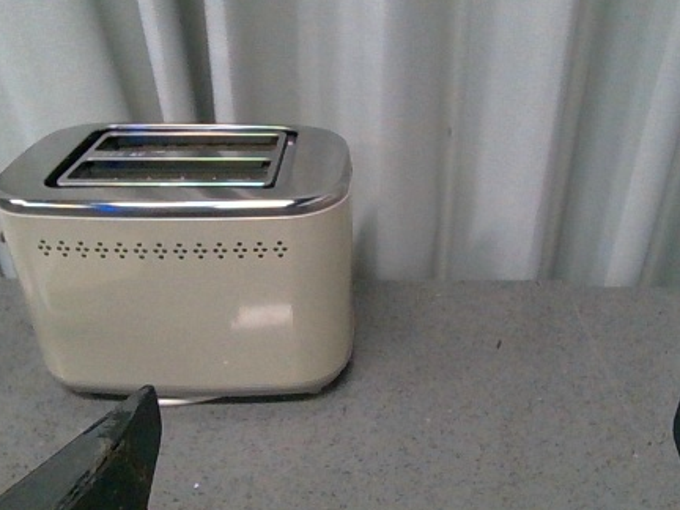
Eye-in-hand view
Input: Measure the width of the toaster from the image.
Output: ~23.9cm
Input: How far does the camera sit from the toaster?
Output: ~42.0cm
